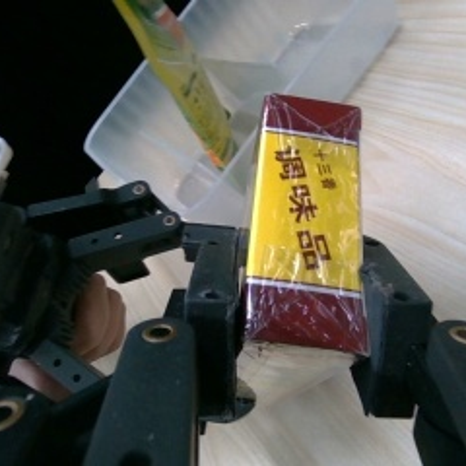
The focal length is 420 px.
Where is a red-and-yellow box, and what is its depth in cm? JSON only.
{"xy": [305, 299], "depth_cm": 8.0}
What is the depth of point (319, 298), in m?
0.080
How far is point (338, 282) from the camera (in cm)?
8.2
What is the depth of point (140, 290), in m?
0.359
